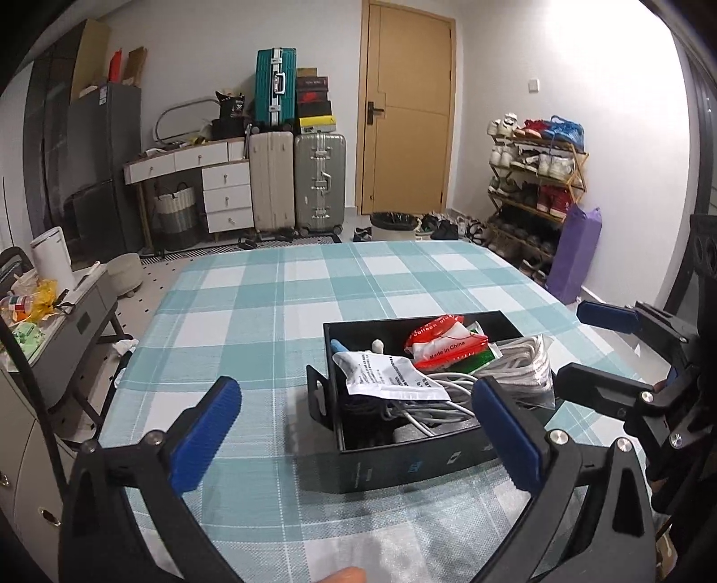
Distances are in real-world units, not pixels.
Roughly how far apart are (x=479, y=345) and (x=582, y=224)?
1.358 m

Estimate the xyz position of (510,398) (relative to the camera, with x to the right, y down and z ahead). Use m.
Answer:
(0.057, 0.037, 0.086)

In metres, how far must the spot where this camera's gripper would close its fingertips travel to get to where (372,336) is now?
0.108

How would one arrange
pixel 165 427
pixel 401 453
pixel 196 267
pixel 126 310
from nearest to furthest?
pixel 401 453 → pixel 165 427 → pixel 196 267 → pixel 126 310

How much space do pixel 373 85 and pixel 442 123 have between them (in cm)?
75.2

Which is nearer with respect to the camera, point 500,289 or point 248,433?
point 248,433

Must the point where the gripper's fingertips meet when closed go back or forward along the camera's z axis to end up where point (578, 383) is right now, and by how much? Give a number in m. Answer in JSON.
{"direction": "back", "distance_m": 0.039}

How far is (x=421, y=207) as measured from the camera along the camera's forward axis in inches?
101.30

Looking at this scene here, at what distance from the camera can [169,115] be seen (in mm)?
1429

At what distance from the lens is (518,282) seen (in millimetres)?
479

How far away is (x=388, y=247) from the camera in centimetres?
58.6

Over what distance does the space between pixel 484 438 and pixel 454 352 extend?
0.067 metres

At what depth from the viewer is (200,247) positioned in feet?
5.727

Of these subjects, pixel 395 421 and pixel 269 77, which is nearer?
pixel 395 421

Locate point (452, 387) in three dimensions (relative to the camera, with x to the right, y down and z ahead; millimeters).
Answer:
(64, 60, 170)

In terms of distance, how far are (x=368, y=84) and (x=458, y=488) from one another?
8.367 feet

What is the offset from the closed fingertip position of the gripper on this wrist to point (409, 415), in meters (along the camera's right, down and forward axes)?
(0.037, 0.047, 0.045)

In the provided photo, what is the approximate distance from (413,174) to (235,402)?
2.631m

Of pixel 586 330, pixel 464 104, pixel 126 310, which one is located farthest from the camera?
pixel 464 104

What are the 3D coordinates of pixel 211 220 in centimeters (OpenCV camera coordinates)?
(-102.9, -54.8, 170.3)

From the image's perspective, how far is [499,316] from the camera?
24.8 cm

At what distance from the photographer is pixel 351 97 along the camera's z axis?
73.07 inches

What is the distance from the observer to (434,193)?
2518mm

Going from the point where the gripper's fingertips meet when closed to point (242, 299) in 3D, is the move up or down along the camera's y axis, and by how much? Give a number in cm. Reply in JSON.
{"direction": "up", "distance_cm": 3.3}

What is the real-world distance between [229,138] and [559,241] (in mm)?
2110

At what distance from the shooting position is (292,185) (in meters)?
1.725

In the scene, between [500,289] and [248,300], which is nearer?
[248,300]
